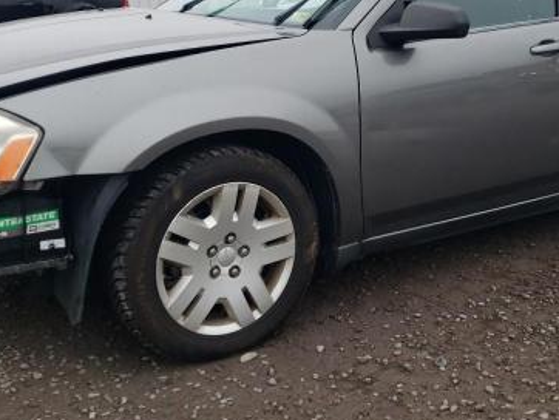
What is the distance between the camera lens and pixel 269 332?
2.85 meters

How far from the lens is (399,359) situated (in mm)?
2744

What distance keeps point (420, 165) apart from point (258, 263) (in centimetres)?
76

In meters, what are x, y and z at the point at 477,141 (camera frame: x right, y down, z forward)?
(0.82, -0.28, 3.08)

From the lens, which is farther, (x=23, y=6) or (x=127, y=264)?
(x=23, y=6)

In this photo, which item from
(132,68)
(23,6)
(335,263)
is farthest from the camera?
(23,6)

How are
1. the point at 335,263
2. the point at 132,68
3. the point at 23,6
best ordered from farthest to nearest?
the point at 23,6 > the point at 335,263 > the point at 132,68

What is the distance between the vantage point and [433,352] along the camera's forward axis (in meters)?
2.78

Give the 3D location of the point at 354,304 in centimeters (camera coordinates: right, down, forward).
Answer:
(31, 39, 318)

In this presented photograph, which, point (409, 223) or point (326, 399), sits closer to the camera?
point (326, 399)

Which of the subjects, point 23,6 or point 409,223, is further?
point 23,6

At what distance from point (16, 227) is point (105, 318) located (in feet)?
2.59

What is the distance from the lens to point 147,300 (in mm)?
2585

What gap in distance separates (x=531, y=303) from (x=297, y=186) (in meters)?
1.17

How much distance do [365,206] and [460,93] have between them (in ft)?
1.99

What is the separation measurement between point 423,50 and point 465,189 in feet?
2.04

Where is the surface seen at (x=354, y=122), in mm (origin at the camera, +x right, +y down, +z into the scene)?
(278, -324, 2784)

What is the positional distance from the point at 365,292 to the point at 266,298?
0.65 m

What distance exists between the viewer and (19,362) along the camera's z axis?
2813 mm

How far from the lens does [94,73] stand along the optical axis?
249 cm

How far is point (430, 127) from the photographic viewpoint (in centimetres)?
294

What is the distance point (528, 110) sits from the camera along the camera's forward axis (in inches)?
125

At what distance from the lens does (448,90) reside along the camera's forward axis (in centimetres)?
295
